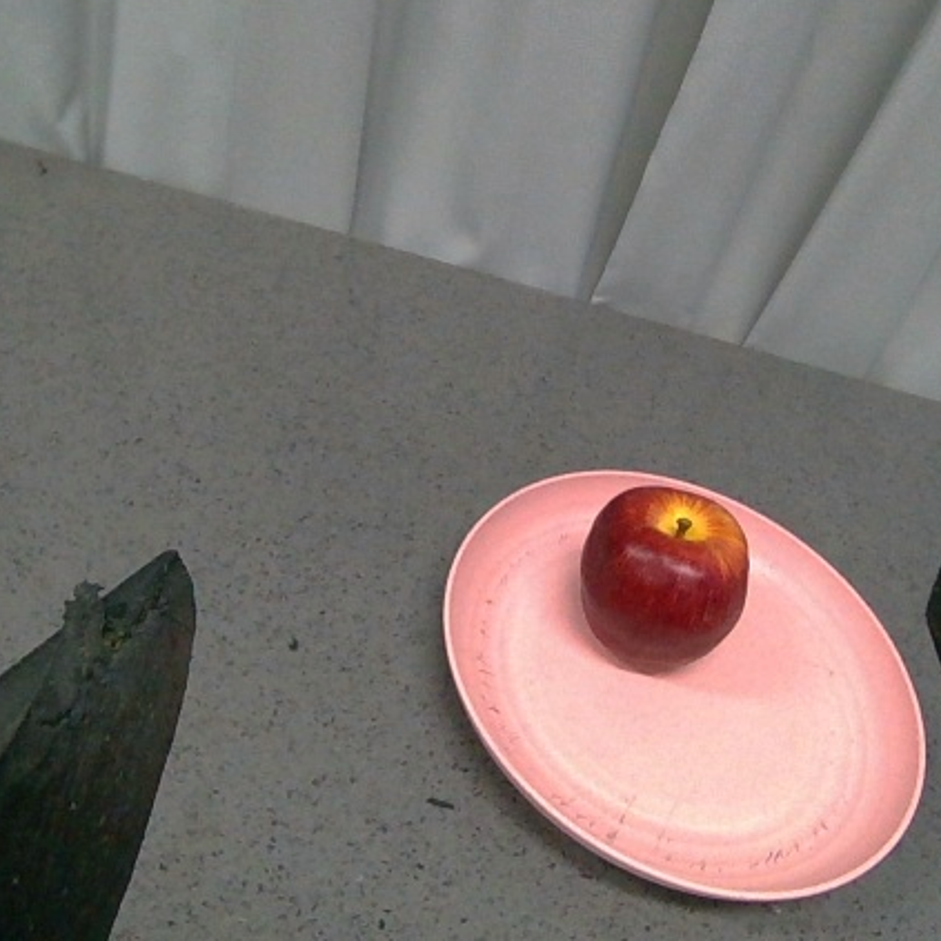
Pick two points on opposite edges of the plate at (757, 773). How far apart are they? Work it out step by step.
True size ≈ 22.1 cm
Edges: (464, 540), (901, 831)
Size in the image = sqrt((901 - 464)^2 + (831 - 540)^2) = 525 px
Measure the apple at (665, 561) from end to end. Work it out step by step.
True size ≈ 8.2 cm
Edges: (665, 486), (665, 668)
Size in the image = 668 - 486 = 182 px
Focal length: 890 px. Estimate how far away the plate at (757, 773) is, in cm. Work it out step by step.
Depth = focal length * true size / size in the image = 890 * 22.1 / 525 = 37.5 cm
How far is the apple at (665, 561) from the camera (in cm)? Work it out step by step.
Depth = focal length * true size / size in the image = 890 * 8.2 / 182 = 40.1 cm
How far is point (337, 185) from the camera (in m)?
0.686
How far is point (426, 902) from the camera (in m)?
0.321
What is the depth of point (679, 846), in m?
0.354
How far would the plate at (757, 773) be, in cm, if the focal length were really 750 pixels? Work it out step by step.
Depth = focal length * true size / size in the image = 750 * 22.1 / 525 = 31.6 cm
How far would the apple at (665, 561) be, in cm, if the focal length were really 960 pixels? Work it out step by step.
Depth = focal length * true size / size in the image = 960 * 8.2 / 182 = 43.3 cm
